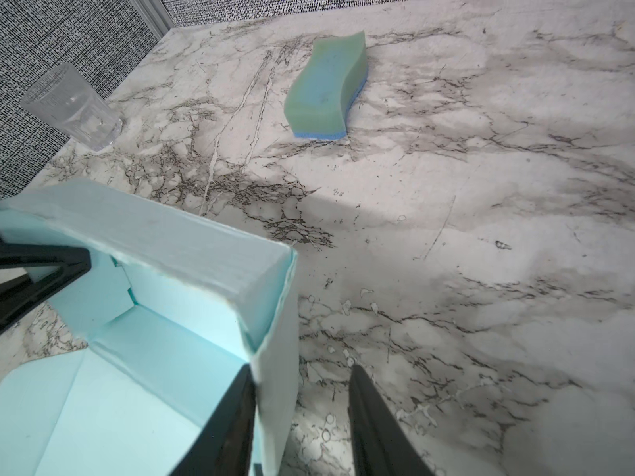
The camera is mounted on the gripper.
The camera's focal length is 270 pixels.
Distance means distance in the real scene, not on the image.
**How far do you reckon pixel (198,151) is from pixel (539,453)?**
Roughly 371 mm.

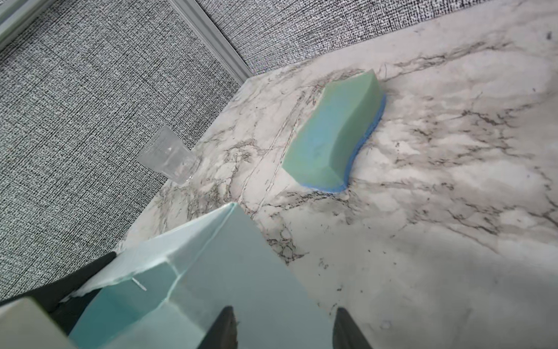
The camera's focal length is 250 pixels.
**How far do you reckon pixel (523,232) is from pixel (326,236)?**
Roughly 115 mm.

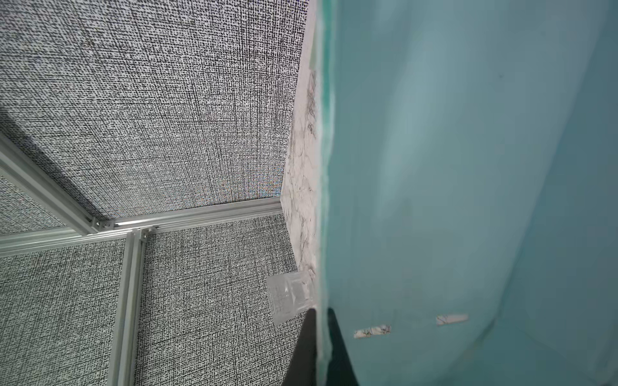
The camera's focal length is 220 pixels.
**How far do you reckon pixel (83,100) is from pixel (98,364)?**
Roughly 477 mm.

